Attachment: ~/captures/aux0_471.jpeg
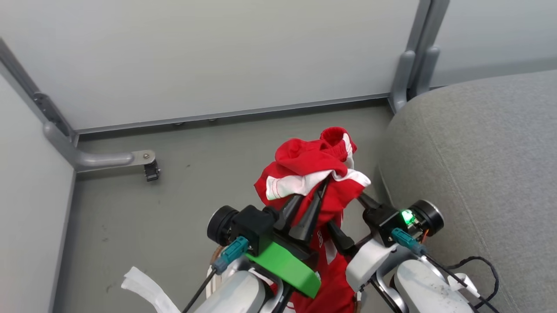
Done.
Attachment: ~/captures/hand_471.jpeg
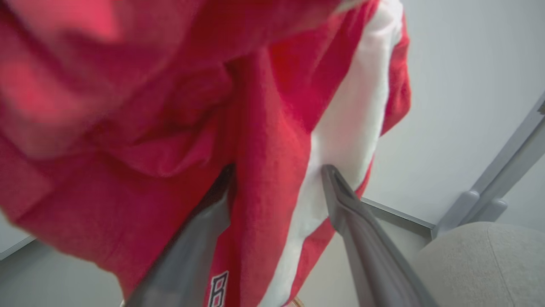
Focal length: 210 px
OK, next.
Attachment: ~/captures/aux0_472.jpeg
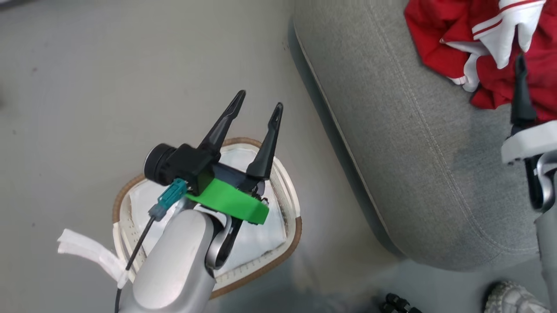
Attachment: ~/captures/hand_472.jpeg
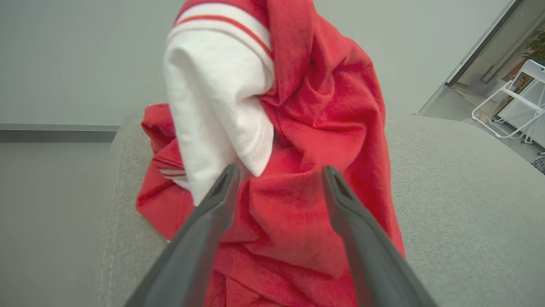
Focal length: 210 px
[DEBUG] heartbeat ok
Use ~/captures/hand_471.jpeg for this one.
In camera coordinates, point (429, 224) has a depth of 62.9 cm.
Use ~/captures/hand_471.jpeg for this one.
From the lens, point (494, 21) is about 37.7 cm away.
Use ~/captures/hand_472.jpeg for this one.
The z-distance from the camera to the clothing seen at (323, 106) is 12.3 cm.
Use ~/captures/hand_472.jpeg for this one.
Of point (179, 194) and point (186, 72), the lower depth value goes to point (186, 72).
